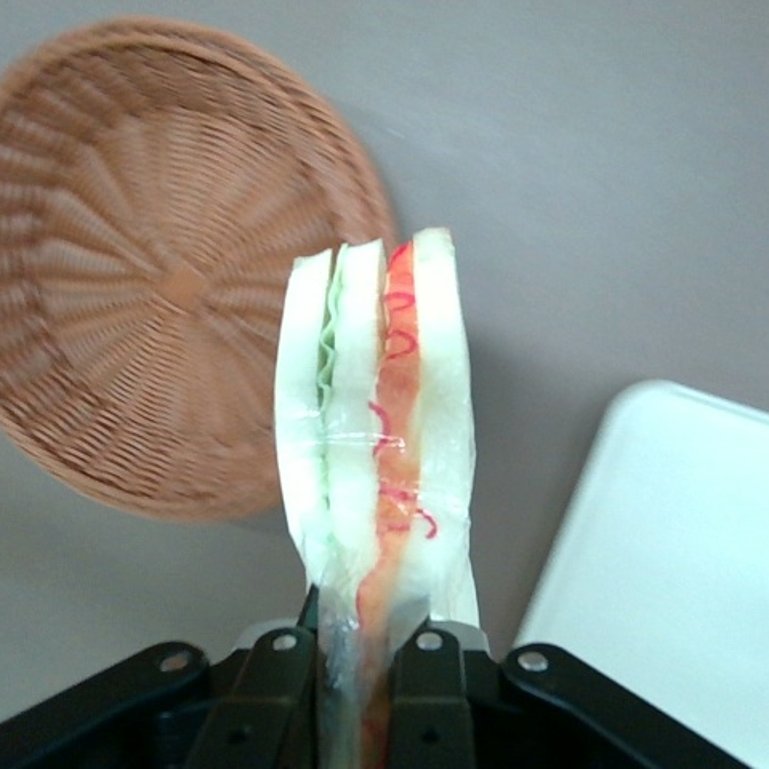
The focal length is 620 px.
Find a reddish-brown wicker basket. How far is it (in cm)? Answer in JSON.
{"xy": [148, 271], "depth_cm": 40.7}
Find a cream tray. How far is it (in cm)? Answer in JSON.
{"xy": [739, 577], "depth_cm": 42.2}
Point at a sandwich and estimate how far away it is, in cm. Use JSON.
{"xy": [378, 417], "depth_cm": 13.9}
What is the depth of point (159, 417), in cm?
42.8
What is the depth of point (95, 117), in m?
0.379
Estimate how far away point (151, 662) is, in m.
0.107
